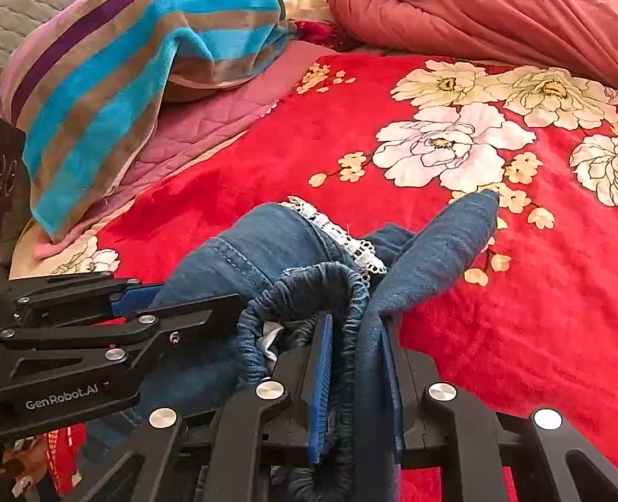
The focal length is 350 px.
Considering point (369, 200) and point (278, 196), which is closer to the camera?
point (369, 200)

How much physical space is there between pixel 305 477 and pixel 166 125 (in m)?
0.55

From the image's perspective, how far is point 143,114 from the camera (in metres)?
0.43

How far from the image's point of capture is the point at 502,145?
0.28 m

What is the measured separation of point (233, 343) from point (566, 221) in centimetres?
23.5

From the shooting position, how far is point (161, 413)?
0.07 metres

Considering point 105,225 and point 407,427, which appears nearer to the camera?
point 407,427

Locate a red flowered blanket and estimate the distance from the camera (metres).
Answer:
(614, 319), 0.145 metres

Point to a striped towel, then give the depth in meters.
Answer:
[131, 52], 0.411 meters

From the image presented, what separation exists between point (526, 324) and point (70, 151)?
0.56m

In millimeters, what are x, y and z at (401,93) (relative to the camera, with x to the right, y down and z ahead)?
(118, -208, 416)

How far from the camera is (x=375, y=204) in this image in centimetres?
28.2

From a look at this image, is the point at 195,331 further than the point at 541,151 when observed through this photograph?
No

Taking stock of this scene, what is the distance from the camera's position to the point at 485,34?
42.2cm

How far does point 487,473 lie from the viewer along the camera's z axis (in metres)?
0.05

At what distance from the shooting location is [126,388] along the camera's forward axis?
0.09 m

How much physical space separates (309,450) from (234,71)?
1.900 feet

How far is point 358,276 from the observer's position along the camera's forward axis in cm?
13.0

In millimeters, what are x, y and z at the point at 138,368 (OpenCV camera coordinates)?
(-57, 39, 101)
